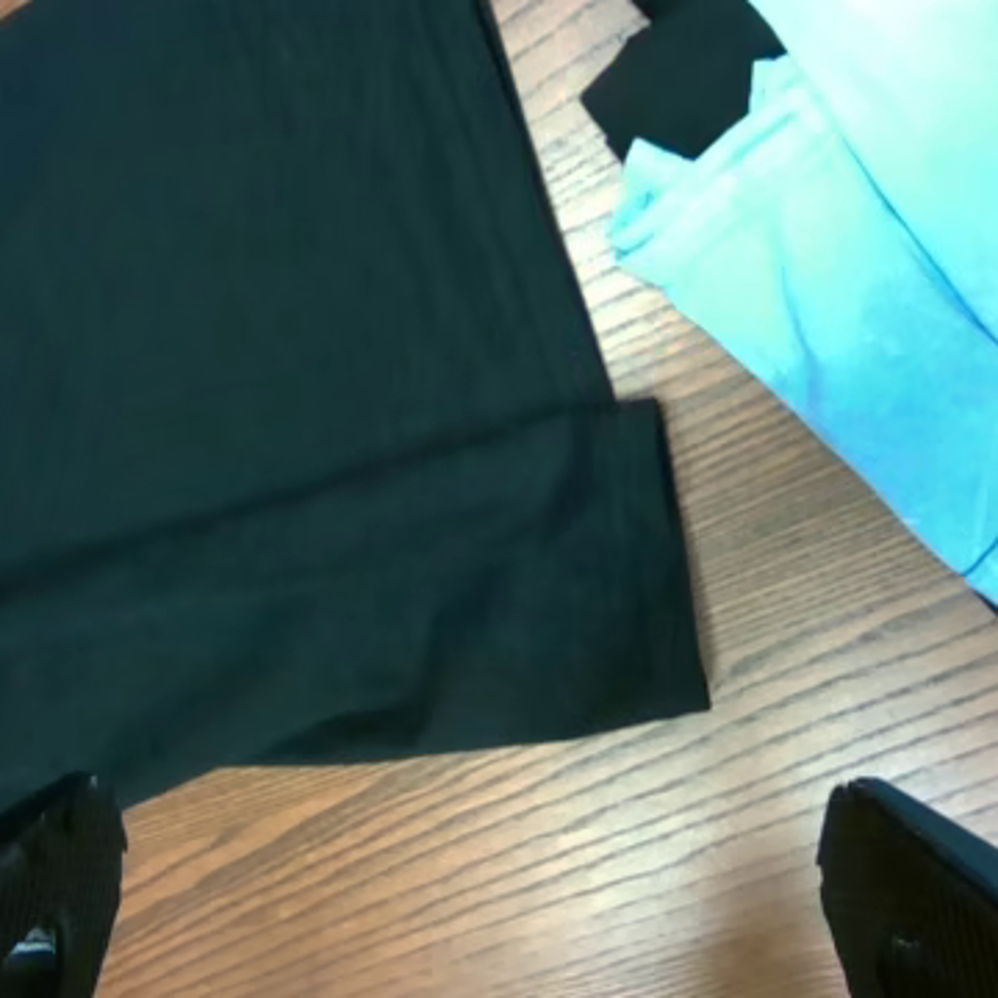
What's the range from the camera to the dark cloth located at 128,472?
0.36 m
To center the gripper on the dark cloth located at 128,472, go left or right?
Left
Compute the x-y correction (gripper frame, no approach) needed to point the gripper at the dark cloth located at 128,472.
0.14 m to the left and 0.07 m down
